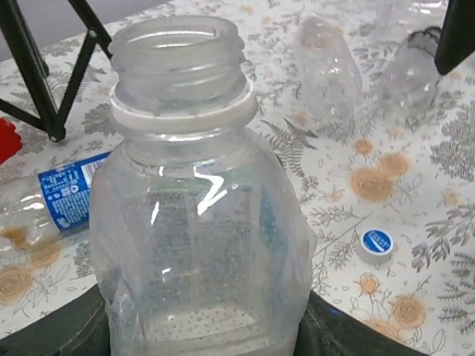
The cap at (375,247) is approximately 3.1 cm in width.
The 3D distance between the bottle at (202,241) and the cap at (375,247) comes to 32.8 cm.
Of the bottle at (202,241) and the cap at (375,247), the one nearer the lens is the bottle.
